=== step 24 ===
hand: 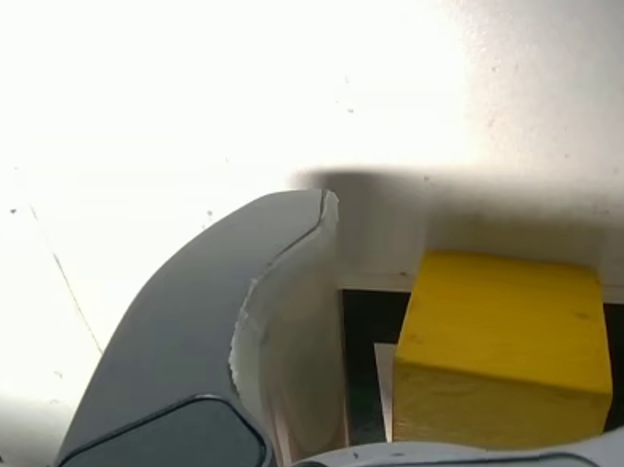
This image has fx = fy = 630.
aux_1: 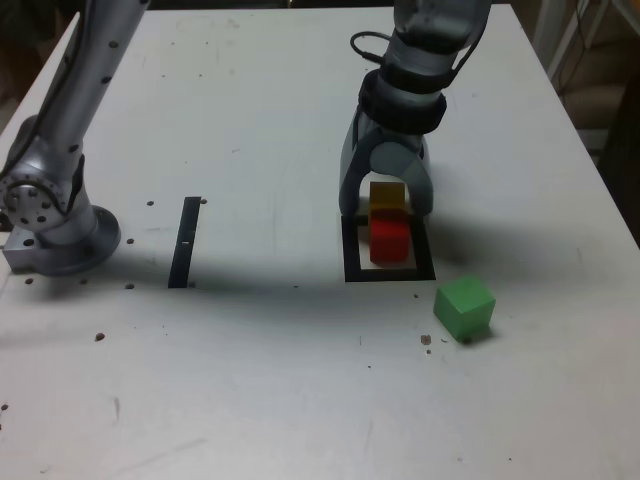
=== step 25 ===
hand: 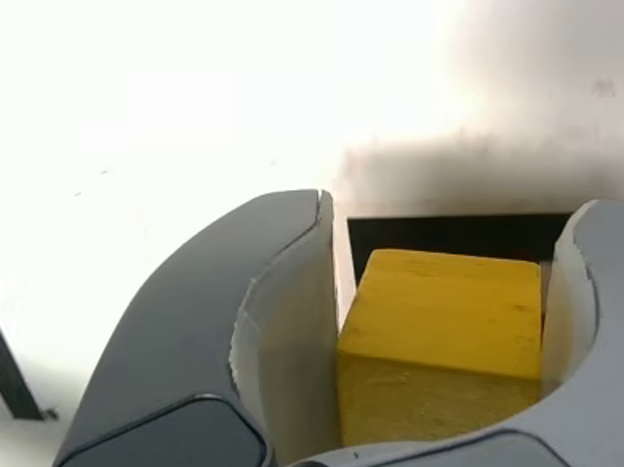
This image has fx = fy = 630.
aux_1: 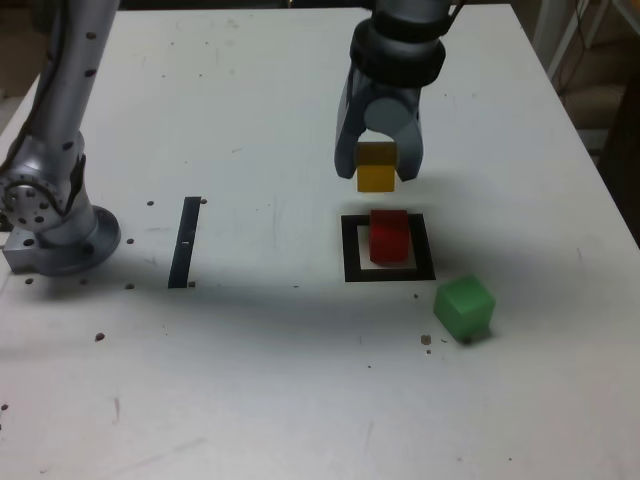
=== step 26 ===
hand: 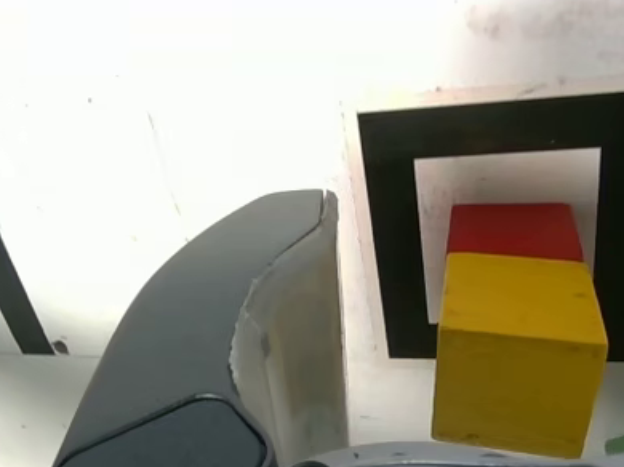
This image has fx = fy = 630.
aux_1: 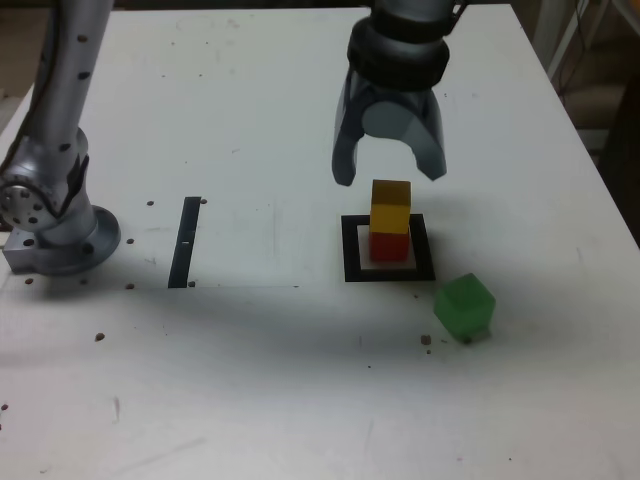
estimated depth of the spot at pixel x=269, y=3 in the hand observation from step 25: 19 centimeters
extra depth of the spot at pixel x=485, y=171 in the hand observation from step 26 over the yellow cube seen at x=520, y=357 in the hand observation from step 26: 6 centimeters
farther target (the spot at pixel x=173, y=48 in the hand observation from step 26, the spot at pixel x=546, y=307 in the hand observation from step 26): the spot at pixel x=173, y=48 in the hand observation from step 26
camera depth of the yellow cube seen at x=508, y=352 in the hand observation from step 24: 12 centimeters
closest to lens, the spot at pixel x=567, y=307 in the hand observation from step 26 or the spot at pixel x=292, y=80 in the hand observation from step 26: the spot at pixel x=567, y=307 in the hand observation from step 26
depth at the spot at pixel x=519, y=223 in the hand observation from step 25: 20 centimeters
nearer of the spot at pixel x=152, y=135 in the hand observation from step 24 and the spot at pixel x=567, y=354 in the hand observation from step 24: the spot at pixel x=567, y=354 in the hand observation from step 24
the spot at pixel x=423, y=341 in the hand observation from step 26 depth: 26 centimeters
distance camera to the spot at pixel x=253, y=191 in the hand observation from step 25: 22 centimeters
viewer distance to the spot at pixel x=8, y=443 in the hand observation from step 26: 36 centimeters
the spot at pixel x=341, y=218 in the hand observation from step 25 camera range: 22 centimeters
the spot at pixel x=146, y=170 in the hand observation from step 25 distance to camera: 23 centimeters
